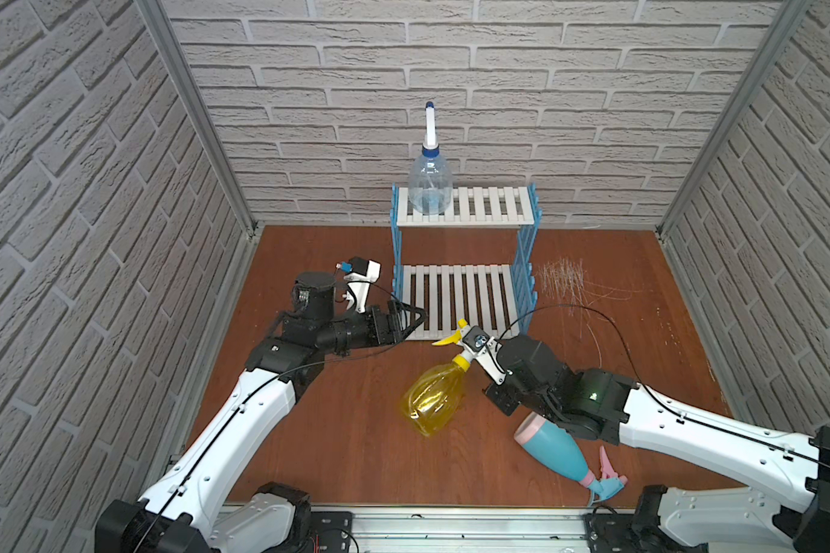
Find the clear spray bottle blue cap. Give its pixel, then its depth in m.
(430, 183), 0.888 m
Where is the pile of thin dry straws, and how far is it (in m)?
(566, 276), 1.123 m
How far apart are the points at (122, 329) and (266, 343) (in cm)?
37.5
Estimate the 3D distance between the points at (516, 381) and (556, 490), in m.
0.364
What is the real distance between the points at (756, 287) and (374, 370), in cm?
83.1
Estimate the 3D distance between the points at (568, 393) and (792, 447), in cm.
23.0
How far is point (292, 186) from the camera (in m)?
1.172
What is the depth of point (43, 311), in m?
0.609
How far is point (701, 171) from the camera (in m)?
1.085
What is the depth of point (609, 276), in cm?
112.8
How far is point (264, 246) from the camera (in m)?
1.191
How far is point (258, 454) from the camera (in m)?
0.508
